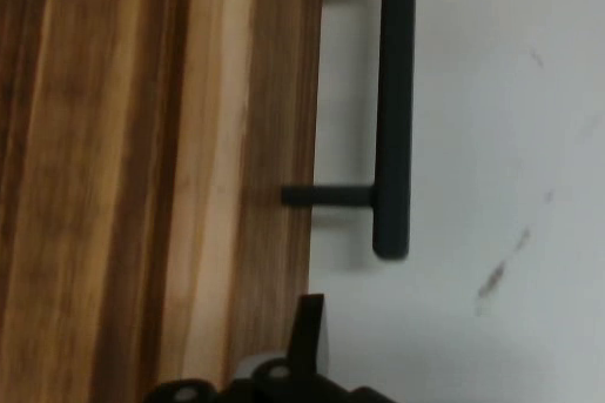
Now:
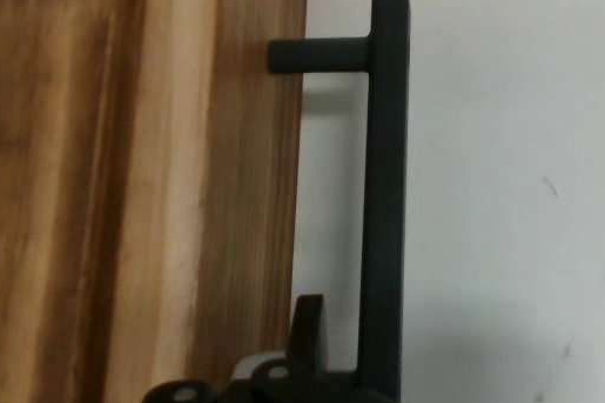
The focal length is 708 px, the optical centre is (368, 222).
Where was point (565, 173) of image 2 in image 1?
[550, 49]
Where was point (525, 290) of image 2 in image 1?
[515, 147]
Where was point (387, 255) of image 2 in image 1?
[399, 95]
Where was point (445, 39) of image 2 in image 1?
out of view
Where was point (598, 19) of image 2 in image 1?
out of view
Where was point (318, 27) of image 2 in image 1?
out of view
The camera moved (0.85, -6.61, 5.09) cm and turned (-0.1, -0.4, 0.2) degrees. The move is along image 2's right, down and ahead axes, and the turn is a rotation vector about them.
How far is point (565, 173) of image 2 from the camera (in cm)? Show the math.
Match in image 1: (550, 49)
Lens distortion: small
Corrected for the turn = (550, 49) rotated by (0.1, 0.4, -0.2) degrees = (555, 47)
Shift in y = 47 - 173 = -126 px
Pixels from centre = 47 - 222 = -175 px
Depth = (focal length × move down - pixels from centre × move ahead) / shift = (708 × (-6.61) - (-175) × 5.09) / (-126) = (-4679.88 - (-890.75)) / (-126) = -3789.13 / (-126) = 30.1 cm
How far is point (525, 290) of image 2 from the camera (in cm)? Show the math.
Match in image 1: (515, 147)
Lens distortion: small
Corrected for the turn = (515, 147) rotated by (0.1, 0.4, -0.2) degrees = (520, 145)
Shift in y = 145 - 290 = -145 px
Pixels from centre = 145 - 222 = -77 px
Depth = (focal length × move down - pixels from centre × move ahead) / shift = (708 × (-6.61) - (-77) × 5.09) / (-145) = (-4679.88 - (-391.93)) / (-145) = -4287.95 / (-145) = 29.6 cm
